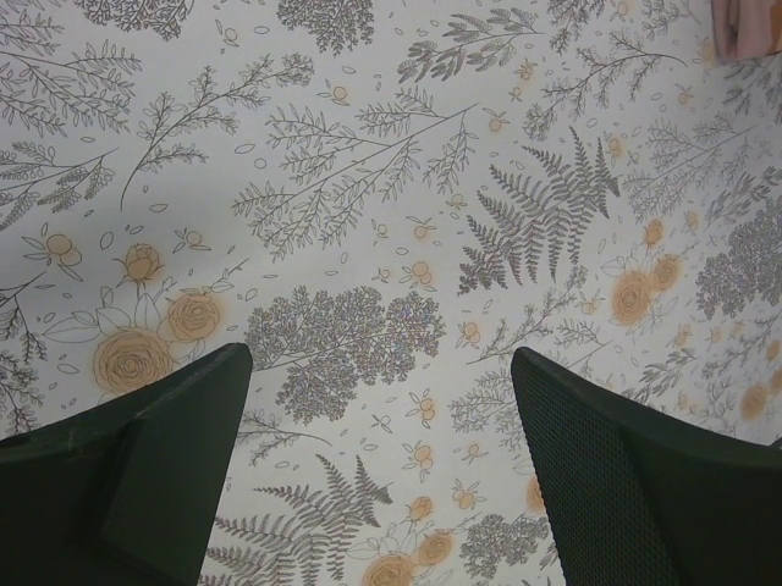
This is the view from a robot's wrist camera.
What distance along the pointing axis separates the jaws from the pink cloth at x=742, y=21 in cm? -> 31.1
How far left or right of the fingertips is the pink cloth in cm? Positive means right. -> +27.3
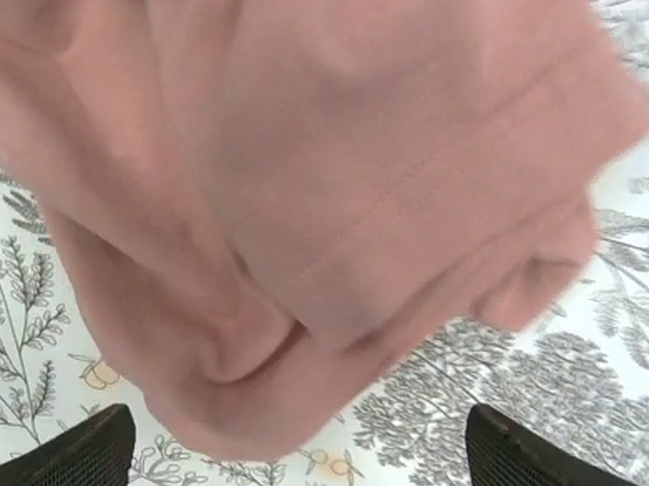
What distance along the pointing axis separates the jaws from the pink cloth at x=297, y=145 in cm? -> 4.1
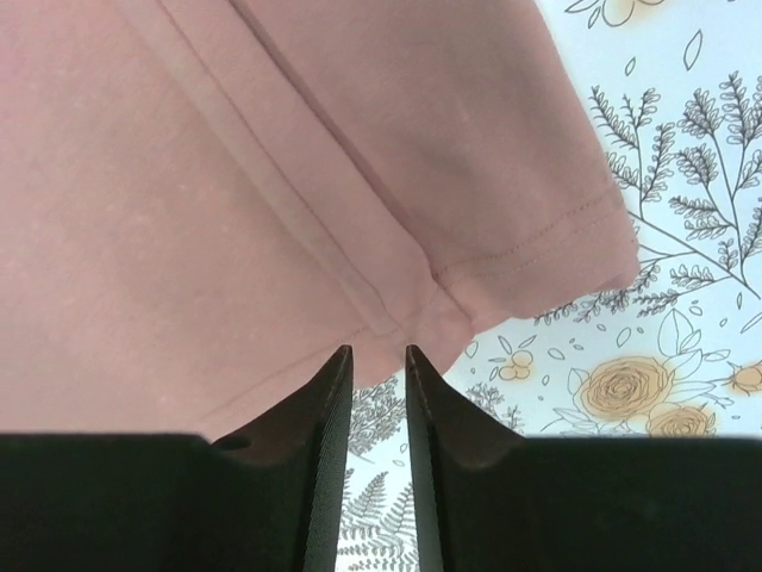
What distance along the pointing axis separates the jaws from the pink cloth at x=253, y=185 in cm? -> 5.0
